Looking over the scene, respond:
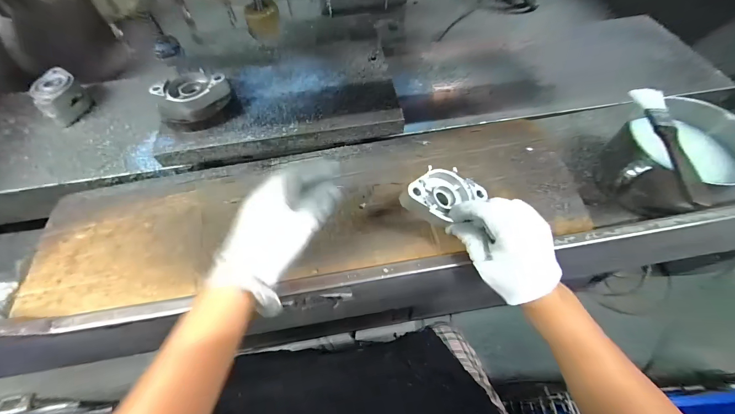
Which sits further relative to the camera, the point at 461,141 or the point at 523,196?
the point at 461,141

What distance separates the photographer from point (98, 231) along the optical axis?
41.1cm

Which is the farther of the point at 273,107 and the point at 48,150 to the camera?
the point at 48,150

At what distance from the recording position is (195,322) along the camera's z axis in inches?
10.15

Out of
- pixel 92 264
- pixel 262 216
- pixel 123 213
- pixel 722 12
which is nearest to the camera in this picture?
pixel 262 216

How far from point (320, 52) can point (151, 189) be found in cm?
34.1

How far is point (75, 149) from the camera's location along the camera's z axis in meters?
0.52

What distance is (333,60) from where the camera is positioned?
526mm

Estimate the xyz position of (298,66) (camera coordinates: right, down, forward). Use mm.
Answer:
(-113, -231, 520)

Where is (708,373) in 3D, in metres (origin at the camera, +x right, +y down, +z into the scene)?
(1.111, 0.543, 1.031)

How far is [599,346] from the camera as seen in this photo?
1.019 ft

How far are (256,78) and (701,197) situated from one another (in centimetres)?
58.2

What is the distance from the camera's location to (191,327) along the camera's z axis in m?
0.26

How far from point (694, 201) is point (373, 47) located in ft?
1.57

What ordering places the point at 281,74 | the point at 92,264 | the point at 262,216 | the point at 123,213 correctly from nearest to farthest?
the point at 262,216
the point at 92,264
the point at 123,213
the point at 281,74

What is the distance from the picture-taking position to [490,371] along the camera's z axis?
3.511ft

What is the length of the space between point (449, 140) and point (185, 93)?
1.270 ft

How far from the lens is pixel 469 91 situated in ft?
1.87

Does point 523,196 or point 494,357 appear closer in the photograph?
point 523,196

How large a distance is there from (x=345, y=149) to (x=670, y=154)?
0.39 metres

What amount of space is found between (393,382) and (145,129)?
60.8cm

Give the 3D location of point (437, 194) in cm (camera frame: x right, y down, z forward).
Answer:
(8.1, -1.5, 36.3)

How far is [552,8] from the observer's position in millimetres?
900
